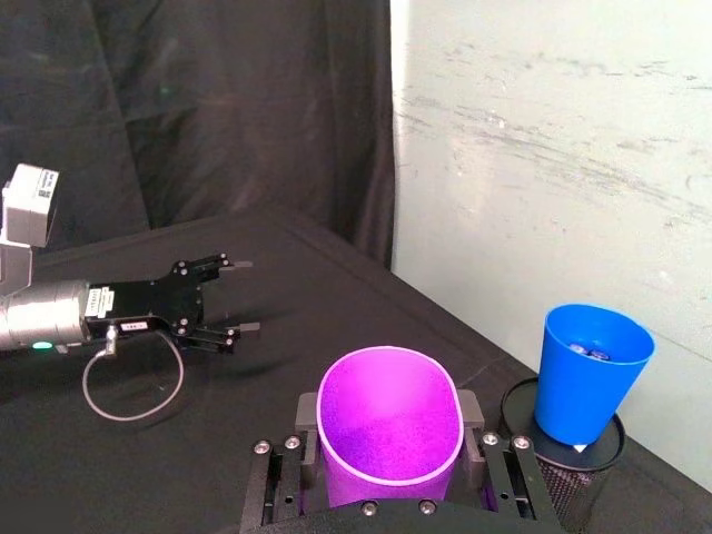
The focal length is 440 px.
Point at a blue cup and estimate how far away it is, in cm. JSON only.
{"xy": [584, 367], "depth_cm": 25.7}
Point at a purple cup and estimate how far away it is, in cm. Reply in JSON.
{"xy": [389, 416], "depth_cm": 17.2}
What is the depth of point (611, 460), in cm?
28.5
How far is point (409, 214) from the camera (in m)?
1.042
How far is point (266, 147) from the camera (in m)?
0.857
